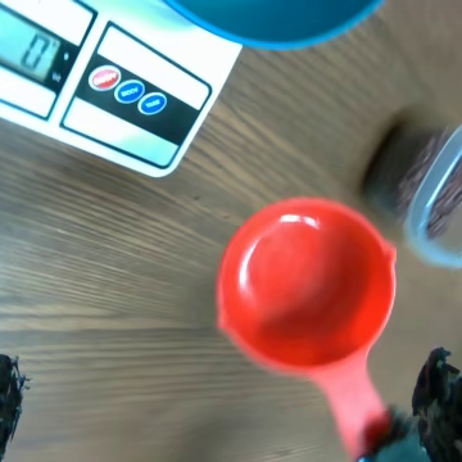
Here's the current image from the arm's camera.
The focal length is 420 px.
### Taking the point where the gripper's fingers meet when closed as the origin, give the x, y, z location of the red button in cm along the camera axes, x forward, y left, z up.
(10.8, 5.6, 11.0)

